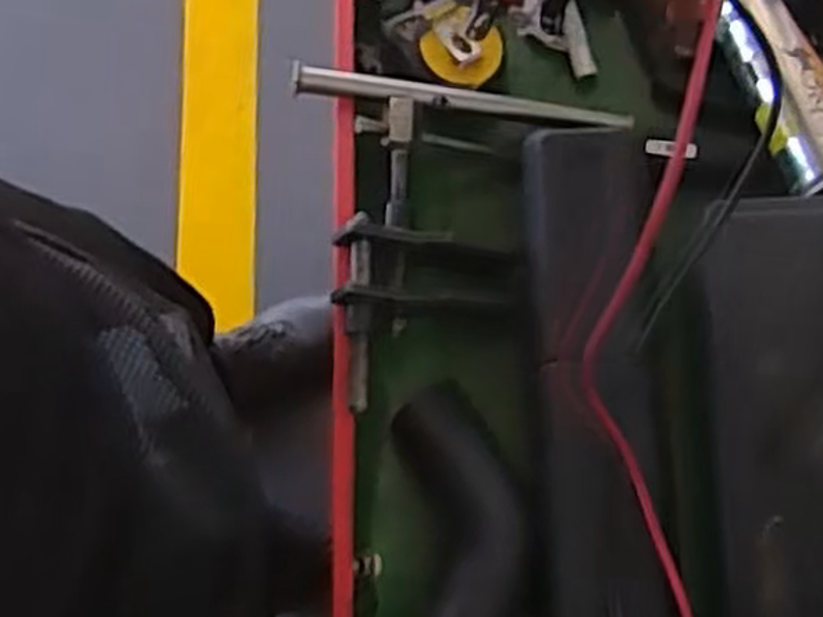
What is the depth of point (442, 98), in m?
0.640
